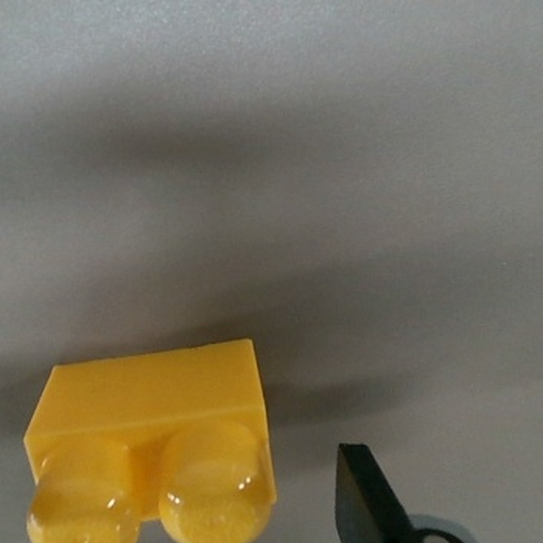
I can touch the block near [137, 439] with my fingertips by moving 0.005 m left, 0.010 m up and 0.010 m back.
